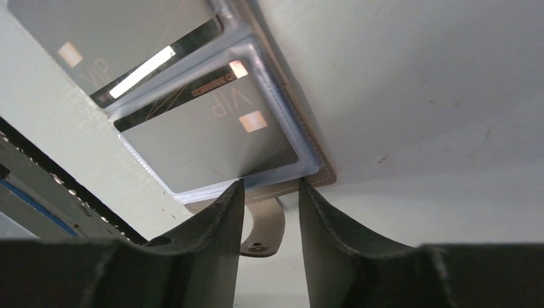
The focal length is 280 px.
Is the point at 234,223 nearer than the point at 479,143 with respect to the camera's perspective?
Yes

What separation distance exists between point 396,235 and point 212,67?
0.441 feet

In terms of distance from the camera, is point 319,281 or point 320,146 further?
point 320,146

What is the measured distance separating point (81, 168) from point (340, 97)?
0.190 metres

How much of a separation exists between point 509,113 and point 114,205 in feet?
0.823

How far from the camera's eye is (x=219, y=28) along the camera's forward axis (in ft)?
0.333

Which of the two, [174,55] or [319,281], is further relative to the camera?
[174,55]

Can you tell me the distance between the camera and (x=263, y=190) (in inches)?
5.91

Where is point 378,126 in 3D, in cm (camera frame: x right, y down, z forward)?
(4.5, -1.2, 12.0)

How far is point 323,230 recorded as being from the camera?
83 millimetres

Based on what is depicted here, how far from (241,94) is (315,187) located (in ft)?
0.212

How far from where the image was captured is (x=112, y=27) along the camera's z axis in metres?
0.111

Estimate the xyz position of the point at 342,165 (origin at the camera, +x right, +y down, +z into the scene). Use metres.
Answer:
(0.034, 0.006, 0.138)

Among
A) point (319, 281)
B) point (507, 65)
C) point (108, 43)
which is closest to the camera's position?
point (319, 281)

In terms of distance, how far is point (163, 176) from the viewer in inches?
6.32

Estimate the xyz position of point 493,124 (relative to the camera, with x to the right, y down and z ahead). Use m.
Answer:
(0.086, -0.011, 0.107)

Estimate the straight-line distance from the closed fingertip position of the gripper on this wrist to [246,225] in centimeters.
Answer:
5.4

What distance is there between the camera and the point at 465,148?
11.6 cm

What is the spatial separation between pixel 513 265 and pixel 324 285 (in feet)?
0.136

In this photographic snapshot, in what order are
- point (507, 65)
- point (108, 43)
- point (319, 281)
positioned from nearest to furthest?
point (319, 281)
point (507, 65)
point (108, 43)

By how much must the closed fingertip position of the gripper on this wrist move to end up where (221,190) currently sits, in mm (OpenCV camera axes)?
(-29, 4, 7)

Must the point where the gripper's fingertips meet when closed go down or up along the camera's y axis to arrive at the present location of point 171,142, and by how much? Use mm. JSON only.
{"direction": "up", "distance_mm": 23}

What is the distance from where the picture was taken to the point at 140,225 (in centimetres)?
22.7

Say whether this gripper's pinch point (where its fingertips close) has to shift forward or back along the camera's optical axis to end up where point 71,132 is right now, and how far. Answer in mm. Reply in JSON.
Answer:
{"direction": "forward", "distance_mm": 26}

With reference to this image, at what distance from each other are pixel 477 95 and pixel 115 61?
0.148 metres

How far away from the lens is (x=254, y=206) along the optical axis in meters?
0.165

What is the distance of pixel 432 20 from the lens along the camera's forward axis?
0.300ft
